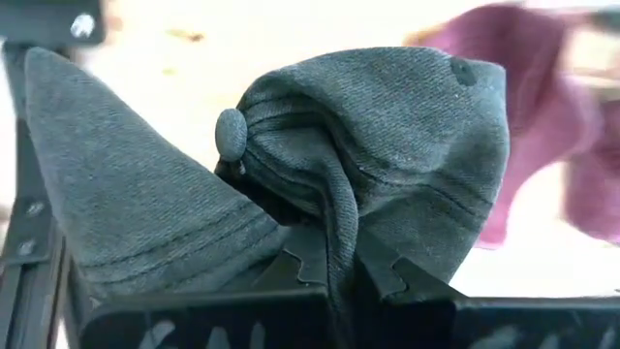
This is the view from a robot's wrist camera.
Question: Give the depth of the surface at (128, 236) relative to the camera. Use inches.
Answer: 4.0 inches

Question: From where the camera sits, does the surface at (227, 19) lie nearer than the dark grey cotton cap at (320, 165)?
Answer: no

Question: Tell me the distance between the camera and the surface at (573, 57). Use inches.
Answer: 12.8 inches

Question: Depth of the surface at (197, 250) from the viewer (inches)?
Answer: 3.9 inches

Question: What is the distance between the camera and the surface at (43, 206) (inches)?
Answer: 6.5 inches

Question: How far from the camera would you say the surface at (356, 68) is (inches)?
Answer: 4.0 inches

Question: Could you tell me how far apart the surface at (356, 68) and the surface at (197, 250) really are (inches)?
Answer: 3.1 inches

